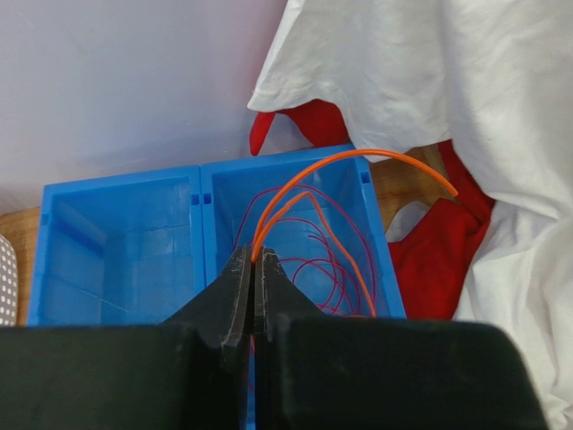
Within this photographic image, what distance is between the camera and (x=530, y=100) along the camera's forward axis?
236 mm

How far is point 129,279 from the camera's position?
1.379 ft

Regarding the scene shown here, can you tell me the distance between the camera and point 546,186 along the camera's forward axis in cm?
27.4

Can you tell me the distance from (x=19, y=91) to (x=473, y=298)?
41.9 cm

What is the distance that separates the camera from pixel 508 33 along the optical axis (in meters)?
0.21

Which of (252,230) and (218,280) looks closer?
(218,280)

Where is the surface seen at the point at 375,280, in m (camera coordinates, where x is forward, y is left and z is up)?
(0.329, -0.073, -0.055)

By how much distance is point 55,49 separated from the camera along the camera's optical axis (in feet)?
0.91

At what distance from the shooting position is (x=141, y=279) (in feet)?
1.38

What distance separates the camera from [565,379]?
0.31 meters

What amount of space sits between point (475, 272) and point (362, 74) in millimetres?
188

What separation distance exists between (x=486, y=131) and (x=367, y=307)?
7.33 inches

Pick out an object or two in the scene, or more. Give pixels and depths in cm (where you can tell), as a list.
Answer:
- thin orange wire (370, 151)
- blue bin (117, 192): 35.5 cm

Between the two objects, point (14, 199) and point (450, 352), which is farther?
point (14, 199)

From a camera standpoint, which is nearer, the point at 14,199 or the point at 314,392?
the point at 314,392

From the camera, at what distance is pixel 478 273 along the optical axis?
331mm

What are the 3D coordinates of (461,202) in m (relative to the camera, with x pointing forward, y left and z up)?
(0.377, -0.163, 0.012)

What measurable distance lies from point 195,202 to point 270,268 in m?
0.24
